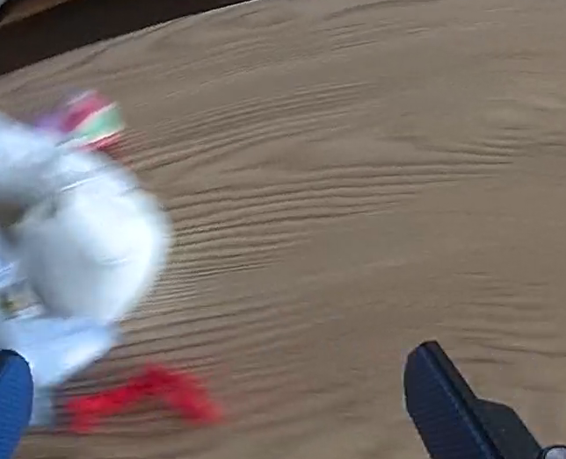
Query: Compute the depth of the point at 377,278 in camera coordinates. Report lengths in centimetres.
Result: About 25.5 centimetres
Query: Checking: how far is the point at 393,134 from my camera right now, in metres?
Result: About 0.312 metres
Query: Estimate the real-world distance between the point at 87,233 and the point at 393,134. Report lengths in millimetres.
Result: About 182 millimetres
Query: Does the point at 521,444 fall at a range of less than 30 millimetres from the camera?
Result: No
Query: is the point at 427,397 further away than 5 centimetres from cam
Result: Yes
